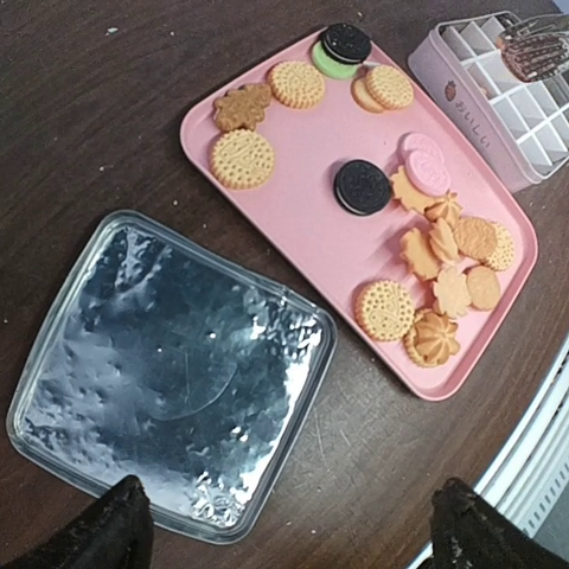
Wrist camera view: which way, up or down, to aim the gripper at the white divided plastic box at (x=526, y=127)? Go up.
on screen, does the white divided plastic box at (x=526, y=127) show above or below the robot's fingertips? The white divided plastic box at (x=526, y=127) appears above the robot's fingertips in the 2D image.
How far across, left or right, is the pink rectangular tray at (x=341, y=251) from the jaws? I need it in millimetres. Just about 38 mm right.
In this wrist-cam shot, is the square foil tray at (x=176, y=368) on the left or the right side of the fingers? The answer is left.
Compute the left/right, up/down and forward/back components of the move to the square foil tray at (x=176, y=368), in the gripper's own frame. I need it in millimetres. Move the gripper 78 mm left, 65 mm down and 153 mm forward.
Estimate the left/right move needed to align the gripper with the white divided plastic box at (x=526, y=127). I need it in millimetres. About 232 mm right.
